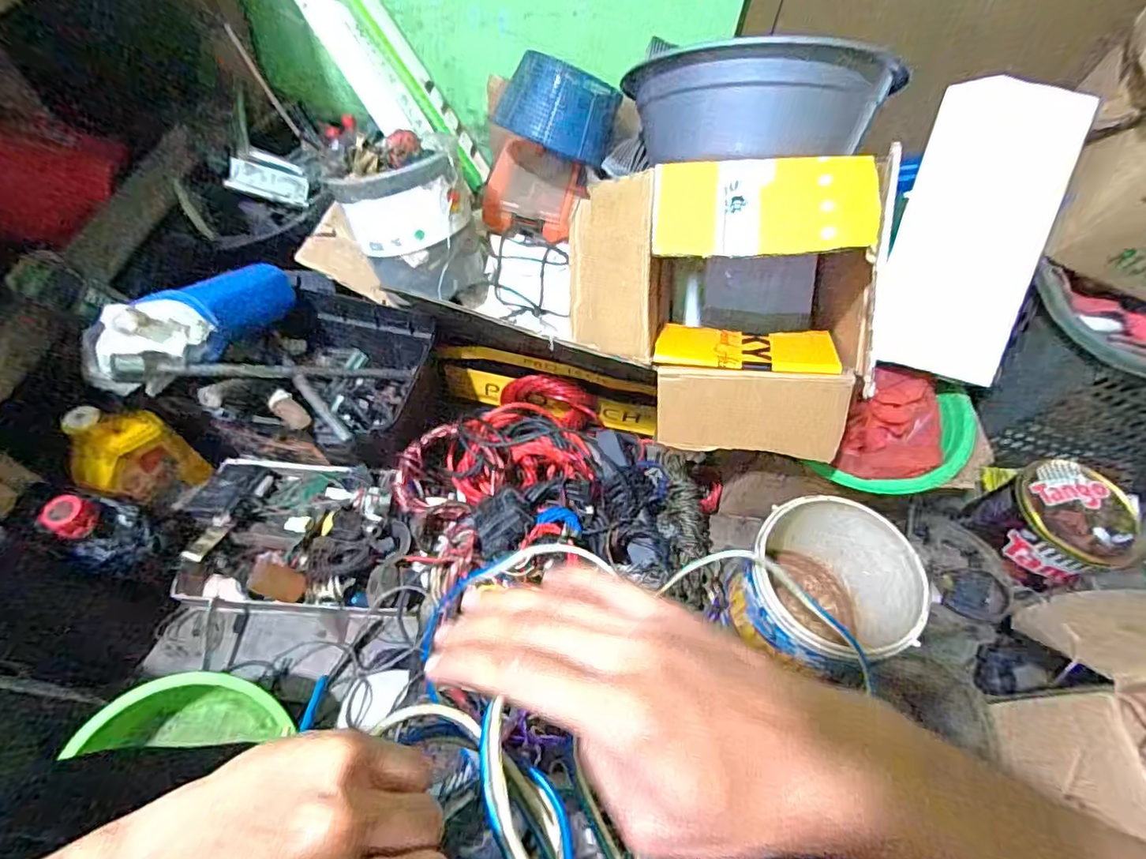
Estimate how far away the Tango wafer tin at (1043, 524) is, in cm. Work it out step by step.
Opposite edges: (965, 524), (1145, 524)
Real size ≈ 25.2 cm
Apparent size = 1145 - 965 = 180 px
Focal length ≈ 550 px
Depth = focal length * real size / apparent size = 550 * 25.2 / 180 = 77.0 cm
